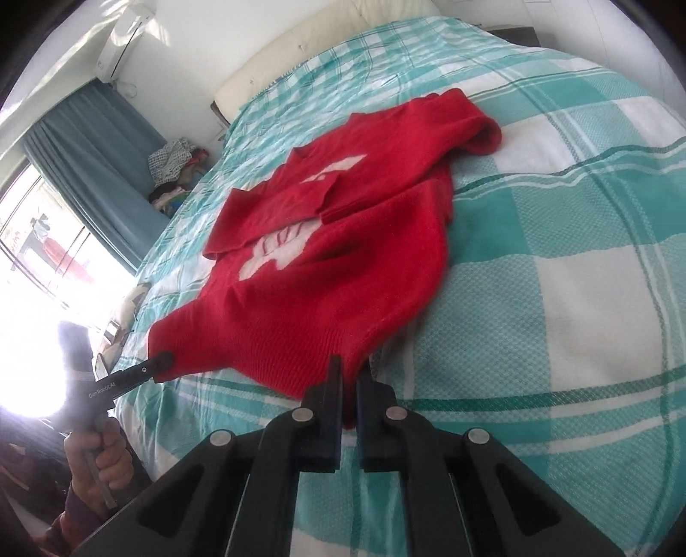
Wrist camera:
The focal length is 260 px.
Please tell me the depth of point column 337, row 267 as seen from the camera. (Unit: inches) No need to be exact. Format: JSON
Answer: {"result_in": 7}
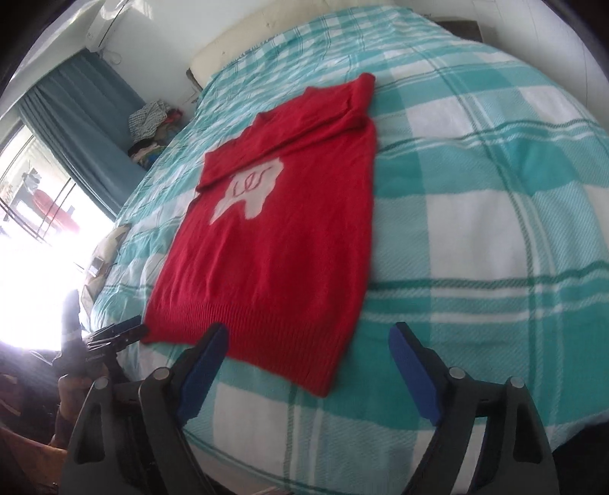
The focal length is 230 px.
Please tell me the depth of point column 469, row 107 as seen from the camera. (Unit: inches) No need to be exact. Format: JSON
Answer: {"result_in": 7}
